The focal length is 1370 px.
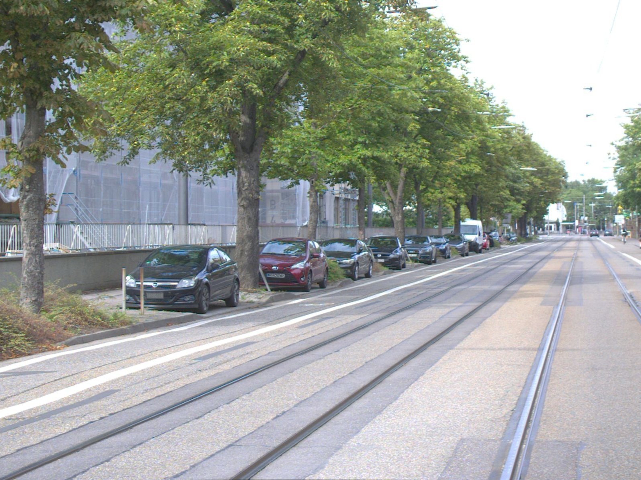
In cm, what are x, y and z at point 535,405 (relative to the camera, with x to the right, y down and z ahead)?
(184, 141, 1180)

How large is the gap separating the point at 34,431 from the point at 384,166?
139ft

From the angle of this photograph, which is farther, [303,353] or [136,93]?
[136,93]

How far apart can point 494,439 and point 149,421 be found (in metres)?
2.84

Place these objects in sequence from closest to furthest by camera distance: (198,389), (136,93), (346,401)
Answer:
(346,401) → (198,389) → (136,93)

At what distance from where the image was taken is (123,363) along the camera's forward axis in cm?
1649

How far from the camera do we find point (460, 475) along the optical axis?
856cm

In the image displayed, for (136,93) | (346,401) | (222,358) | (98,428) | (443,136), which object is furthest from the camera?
(443,136)

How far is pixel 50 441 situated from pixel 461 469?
130 inches

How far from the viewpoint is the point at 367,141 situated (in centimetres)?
5405

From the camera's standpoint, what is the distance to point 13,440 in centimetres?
1043

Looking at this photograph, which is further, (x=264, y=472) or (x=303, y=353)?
(x=303, y=353)

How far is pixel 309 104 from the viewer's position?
39929mm

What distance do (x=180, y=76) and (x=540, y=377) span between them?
1766 centimetres

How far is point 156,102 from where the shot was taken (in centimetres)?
3049

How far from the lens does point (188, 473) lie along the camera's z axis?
8620 millimetres

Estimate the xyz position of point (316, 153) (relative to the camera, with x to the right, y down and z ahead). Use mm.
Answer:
(-130, -2943, 46879)

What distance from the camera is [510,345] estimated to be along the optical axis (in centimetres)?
1822

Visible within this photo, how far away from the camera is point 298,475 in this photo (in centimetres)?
866

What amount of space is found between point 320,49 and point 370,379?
1825cm

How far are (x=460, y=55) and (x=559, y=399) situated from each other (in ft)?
167

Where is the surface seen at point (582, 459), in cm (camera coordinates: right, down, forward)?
(175, 146, 920)

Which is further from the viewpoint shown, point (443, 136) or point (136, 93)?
point (443, 136)
